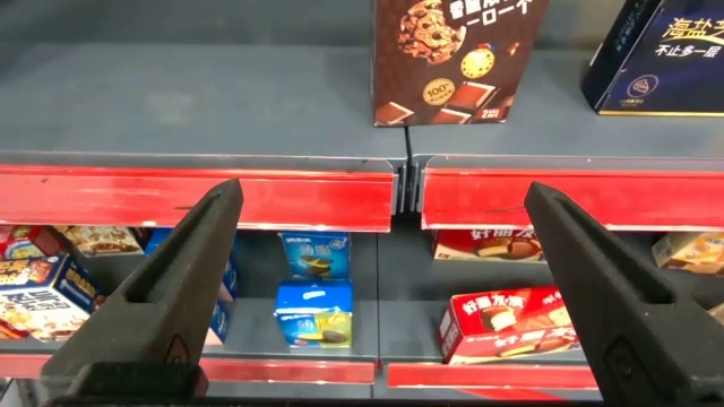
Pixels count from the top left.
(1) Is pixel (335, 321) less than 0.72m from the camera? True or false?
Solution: True
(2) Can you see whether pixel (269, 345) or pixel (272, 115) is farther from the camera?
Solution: Pixel (269, 345)
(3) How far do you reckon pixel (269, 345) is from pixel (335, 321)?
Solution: 0.148m
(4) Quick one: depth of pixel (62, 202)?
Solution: 0.247m
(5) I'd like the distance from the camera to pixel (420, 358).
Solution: 0.577m
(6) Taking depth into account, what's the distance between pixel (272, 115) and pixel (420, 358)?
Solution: 0.466m
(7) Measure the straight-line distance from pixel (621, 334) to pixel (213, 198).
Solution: 0.108m
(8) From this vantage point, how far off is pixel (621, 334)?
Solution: 0.079m
